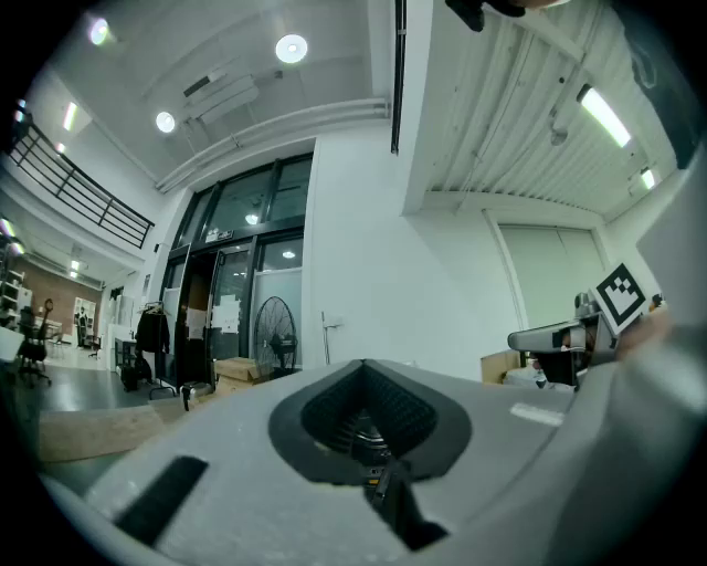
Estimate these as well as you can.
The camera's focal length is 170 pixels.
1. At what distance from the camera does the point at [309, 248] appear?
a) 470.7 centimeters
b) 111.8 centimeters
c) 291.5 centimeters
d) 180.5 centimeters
d) 180.5 centimeters
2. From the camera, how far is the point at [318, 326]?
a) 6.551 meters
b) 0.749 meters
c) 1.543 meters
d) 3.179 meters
c) 1.543 meters
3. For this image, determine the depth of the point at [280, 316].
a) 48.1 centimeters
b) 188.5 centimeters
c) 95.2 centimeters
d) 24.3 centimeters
b) 188.5 centimeters
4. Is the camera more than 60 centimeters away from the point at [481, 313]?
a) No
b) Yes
b) Yes
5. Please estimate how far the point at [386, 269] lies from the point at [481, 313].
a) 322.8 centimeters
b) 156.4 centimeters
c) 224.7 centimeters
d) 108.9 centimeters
d) 108.9 centimeters
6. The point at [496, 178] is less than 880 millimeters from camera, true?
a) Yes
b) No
b) No
